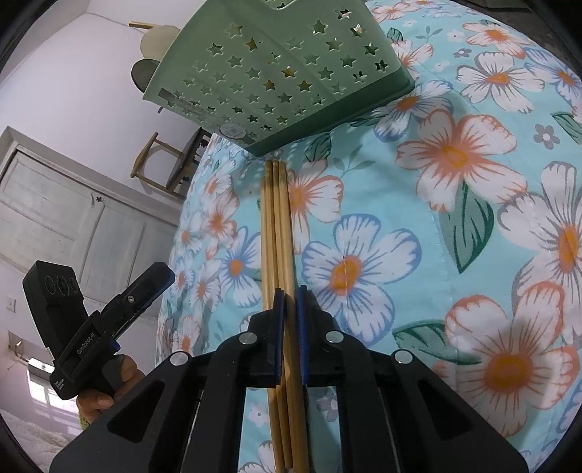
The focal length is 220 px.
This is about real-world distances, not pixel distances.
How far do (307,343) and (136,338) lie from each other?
1848 millimetres

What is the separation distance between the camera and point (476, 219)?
0.070 m

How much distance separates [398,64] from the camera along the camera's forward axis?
108 millimetres

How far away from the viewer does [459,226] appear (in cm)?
7.5

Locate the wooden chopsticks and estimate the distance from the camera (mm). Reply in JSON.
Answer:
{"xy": [278, 233], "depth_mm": 152}

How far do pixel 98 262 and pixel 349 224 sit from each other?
182.5 centimetres

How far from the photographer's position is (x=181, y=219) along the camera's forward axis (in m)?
0.374

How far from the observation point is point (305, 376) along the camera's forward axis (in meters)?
0.065

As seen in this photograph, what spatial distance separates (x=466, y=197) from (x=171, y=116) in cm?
203.4

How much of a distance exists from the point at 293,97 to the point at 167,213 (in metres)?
1.711

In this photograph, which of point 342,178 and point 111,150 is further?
point 111,150

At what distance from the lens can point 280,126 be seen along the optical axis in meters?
0.175

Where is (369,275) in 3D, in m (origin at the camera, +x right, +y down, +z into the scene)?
(0.038, 0.016, 0.101)

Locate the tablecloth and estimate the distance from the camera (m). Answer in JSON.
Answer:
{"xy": [454, 226], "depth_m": 0.077}

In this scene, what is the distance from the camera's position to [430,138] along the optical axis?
0.095m

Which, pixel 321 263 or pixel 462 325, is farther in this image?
pixel 321 263

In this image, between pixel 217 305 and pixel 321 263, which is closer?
pixel 321 263

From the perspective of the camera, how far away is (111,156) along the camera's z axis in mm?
1134

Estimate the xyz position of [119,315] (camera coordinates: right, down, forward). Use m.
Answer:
(-0.122, 0.054, 0.121)
